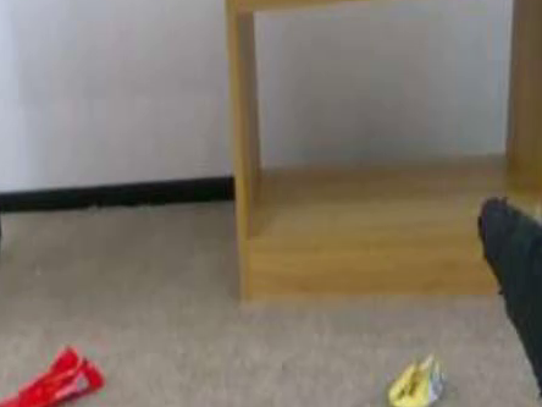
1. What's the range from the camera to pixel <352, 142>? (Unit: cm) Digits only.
151.1
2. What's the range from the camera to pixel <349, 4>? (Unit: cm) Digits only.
145.0
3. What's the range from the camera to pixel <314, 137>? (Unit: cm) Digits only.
151.3
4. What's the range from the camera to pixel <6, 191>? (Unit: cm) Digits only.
157.2
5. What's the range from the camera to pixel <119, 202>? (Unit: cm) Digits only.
155.5
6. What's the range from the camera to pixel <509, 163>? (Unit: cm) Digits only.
132.8
